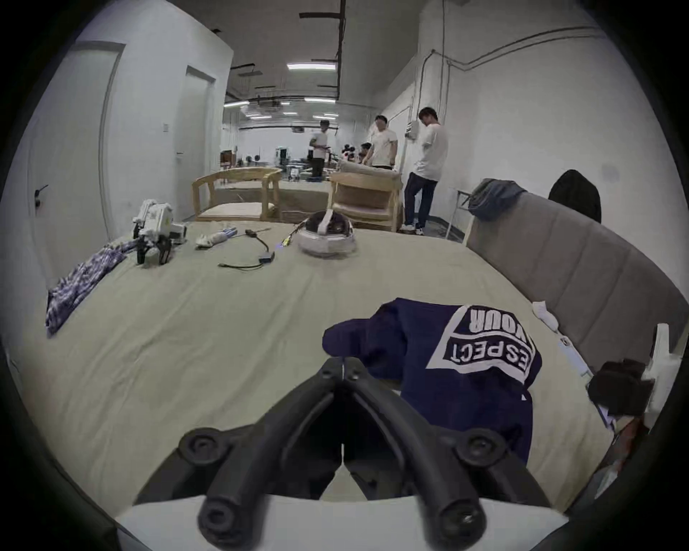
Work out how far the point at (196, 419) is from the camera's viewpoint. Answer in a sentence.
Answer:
In this image, the depth of the point at (196, 419) is roughly 18.4 cm.
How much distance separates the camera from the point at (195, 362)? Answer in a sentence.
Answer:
From the look of it, the point at (195, 362) is 26.1 cm from the camera.
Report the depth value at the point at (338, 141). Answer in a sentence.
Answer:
From where the picture was taken, the point at (338, 141) is about 633.7 cm away.
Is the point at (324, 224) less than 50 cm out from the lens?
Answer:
No
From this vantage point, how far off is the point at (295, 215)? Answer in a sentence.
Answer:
The distance between the lens and the point at (295, 215) is 190.1 cm.
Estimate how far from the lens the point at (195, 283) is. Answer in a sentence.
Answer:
The camera sees the point at (195, 283) at a depth of 43.8 cm.
